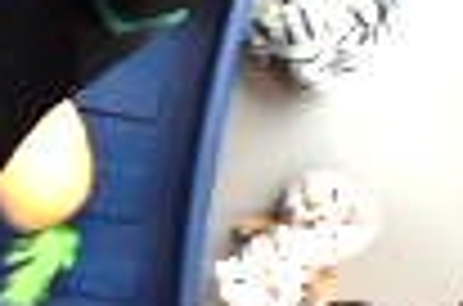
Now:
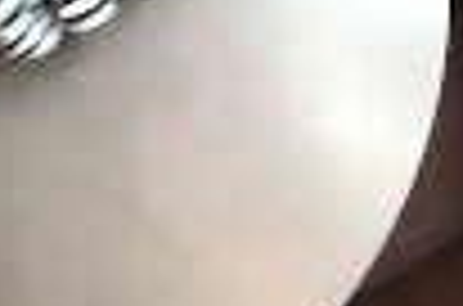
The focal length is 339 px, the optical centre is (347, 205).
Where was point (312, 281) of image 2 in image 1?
out of view
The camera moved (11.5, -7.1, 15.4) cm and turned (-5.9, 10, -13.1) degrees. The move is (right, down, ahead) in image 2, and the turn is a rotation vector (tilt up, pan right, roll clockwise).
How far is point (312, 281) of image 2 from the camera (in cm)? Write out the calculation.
Same point in image 1: out of view, so can't triangulate
Estimated depth ≈ 33.1 cm
